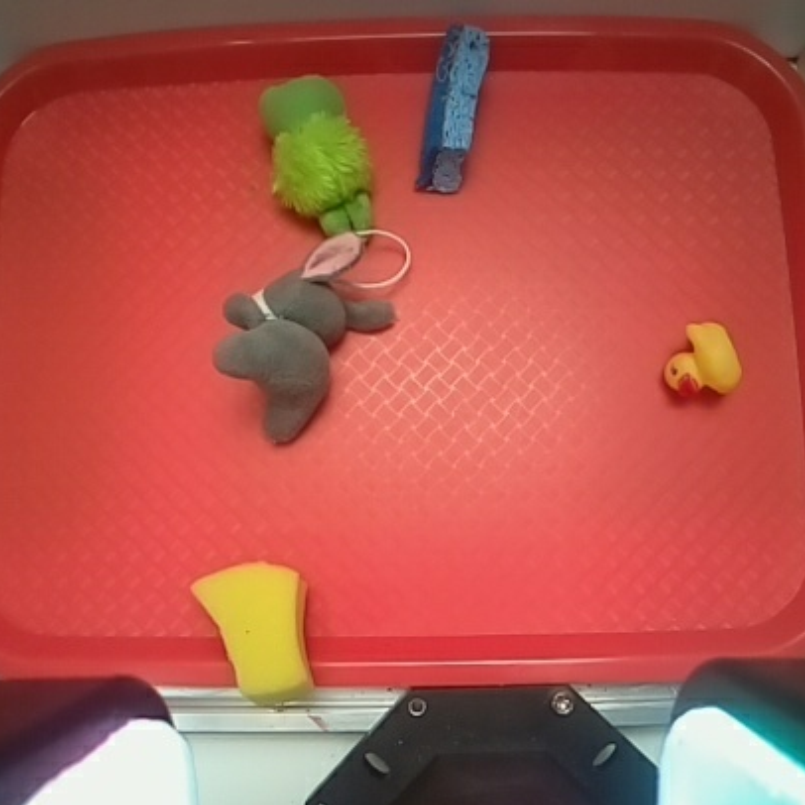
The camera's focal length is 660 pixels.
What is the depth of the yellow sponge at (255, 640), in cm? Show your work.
Actual size ≈ 5.6 cm
Opposite edges: (244, 563), (265, 702)
Apparent size = √((265 - 244)² + (702 - 563)²) = 141 px
Distance = focal length · actual size / apparent size = 660 · 5.6 / 141 = 26.2 cm
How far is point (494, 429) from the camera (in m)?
0.296
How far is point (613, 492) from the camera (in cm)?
29.2
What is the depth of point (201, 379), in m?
0.302
